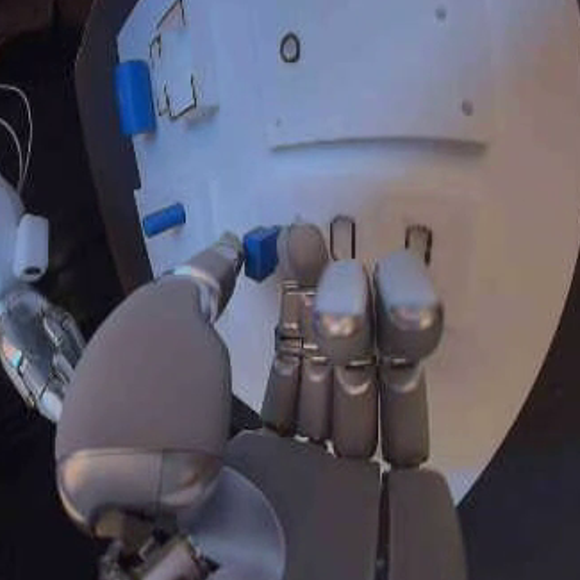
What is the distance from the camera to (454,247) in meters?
0.095

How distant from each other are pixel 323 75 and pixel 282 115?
0.029 metres

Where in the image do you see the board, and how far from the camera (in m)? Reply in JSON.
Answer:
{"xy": [425, 81], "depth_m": 0.077}

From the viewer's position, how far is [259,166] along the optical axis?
0.144 meters

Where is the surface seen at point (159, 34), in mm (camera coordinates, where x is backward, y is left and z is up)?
(-130, 95, 162)

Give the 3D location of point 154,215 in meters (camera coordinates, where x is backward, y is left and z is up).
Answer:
(-0.175, 0.110, 0.051)

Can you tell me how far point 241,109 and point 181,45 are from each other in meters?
0.063

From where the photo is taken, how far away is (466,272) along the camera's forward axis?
96 millimetres

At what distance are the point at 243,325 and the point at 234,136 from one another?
0.127 meters

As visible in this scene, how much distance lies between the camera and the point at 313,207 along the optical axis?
0.430 ft

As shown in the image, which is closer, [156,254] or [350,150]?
[350,150]

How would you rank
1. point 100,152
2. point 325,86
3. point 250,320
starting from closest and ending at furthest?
point 325,86 < point 250,320 < point 100,152

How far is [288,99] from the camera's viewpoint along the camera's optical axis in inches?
4.43

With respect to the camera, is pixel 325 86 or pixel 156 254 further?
pixel 156 254

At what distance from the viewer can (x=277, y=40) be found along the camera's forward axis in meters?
0.102

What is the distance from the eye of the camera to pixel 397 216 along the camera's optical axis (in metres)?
0.106

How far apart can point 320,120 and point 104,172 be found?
1.377 feet

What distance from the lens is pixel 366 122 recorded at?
0.096 m
